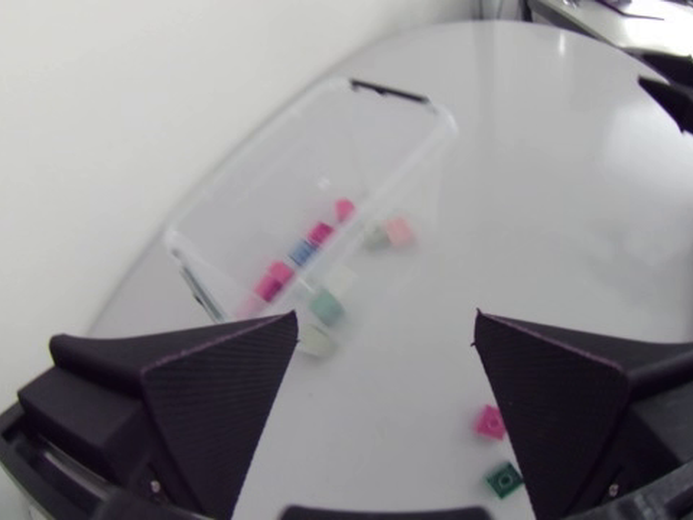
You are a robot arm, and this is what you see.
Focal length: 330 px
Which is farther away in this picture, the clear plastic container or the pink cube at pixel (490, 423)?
The clear plastic container

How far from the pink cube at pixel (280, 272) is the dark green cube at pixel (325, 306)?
7.7 centimetres

